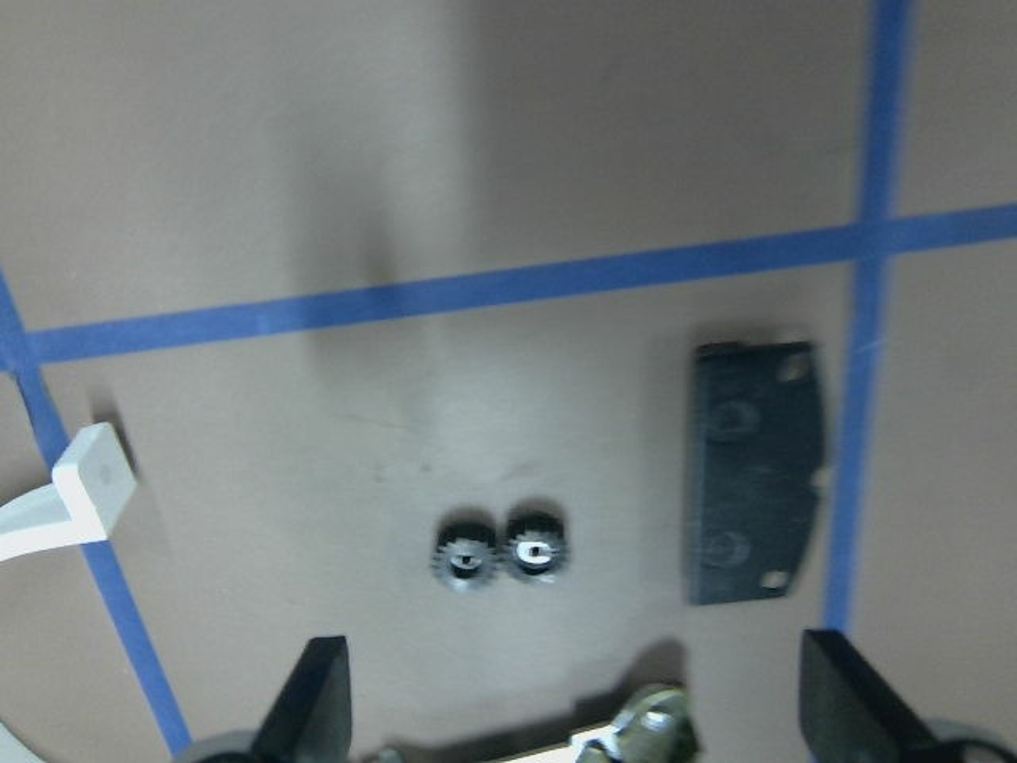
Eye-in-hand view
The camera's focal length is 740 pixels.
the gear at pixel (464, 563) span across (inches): 0.8
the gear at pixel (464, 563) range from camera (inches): 9.5
